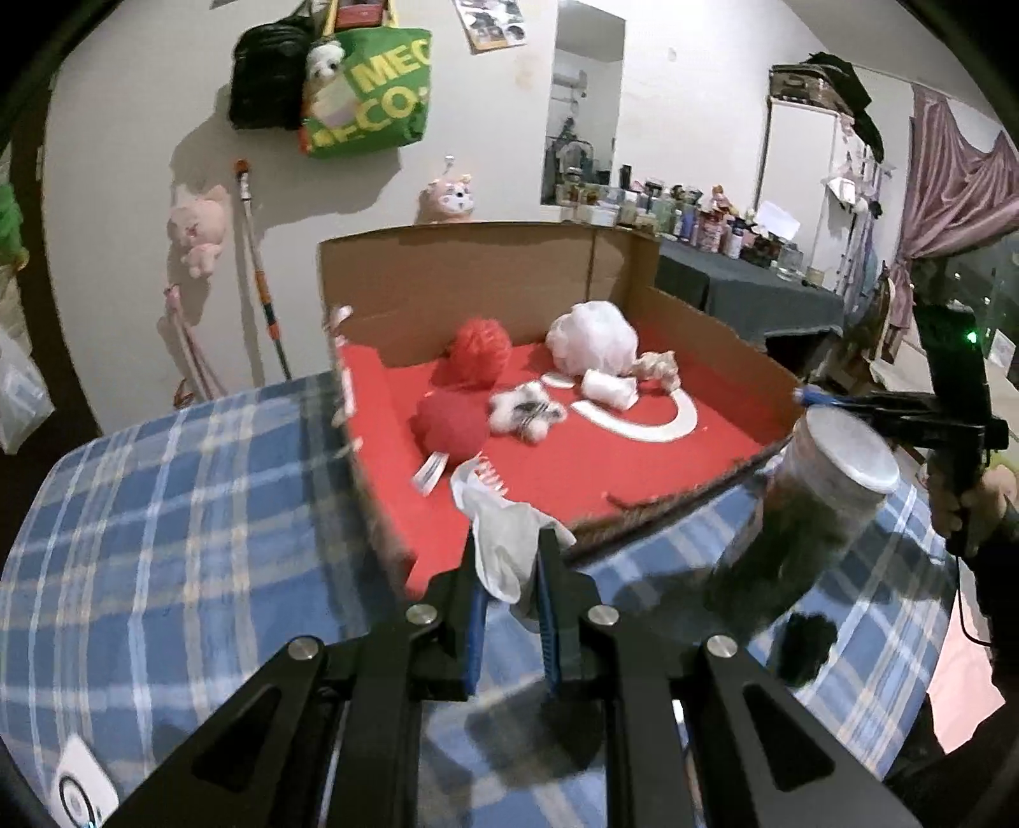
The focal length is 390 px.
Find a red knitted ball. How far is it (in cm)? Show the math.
Pixel: (479, 351)
Edge pixels: (466, 382), (495, 320)
Size in the image = sqrt((495 - 466)^2 + (382 - 320)^2) = 68 px
Real size ≈ 5.9 cm
Depth = focal length * real size / size in the image = 390 * 5.9 / 68 = 33.8 cm
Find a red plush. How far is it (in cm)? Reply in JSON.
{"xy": [451, 423], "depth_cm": 26.3}
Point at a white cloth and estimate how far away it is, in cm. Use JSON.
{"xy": [504, 527], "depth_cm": 11.2}
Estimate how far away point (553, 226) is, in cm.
35.0
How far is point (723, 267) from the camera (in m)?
0.929
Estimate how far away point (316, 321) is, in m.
1.088
